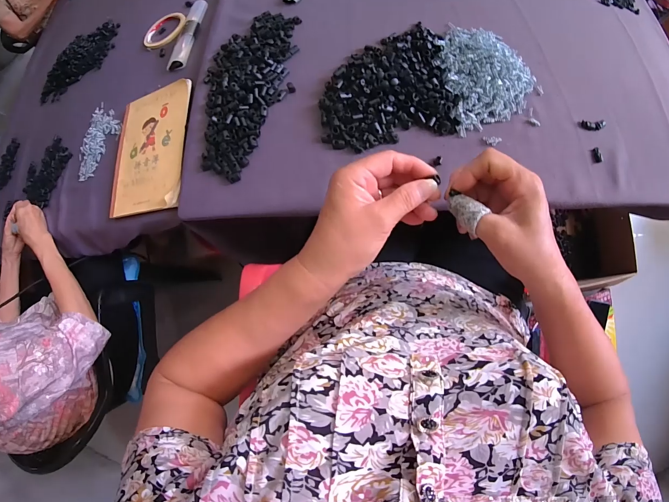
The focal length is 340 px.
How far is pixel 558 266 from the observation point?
23.8 cm

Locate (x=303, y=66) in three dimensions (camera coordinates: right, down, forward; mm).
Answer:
(-46, -255, 413)

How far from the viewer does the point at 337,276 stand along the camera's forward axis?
265 millimetres

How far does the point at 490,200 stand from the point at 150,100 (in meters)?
0.531

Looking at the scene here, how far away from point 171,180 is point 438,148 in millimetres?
363

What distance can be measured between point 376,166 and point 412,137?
144 millimetres

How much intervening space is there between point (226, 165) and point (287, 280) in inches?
8.40

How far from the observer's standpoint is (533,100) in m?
0.360

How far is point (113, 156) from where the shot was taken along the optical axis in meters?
0.476

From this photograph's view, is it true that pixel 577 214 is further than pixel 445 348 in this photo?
Yes

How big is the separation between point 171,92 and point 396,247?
1.472 ft

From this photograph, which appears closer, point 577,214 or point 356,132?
point 356,132

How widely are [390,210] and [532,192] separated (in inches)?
4.58

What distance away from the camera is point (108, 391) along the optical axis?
479 millimetres

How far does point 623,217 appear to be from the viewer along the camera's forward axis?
0.661 metres

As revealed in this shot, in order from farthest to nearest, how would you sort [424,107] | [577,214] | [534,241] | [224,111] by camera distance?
[577,214], [224,111], [424,107], [534,241]

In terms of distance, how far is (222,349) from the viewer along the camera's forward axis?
11.10 inches

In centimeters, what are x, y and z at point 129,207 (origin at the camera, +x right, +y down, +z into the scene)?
(-31.8, -6.5, 44.8)

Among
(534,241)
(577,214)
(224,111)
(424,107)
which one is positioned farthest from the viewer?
(577,214)

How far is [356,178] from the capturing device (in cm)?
25.9

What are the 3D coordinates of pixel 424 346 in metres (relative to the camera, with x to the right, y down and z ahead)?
(0.071, 0.077, 0.256)

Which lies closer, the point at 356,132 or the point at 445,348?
the point at 445,348

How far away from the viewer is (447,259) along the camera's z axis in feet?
1.664
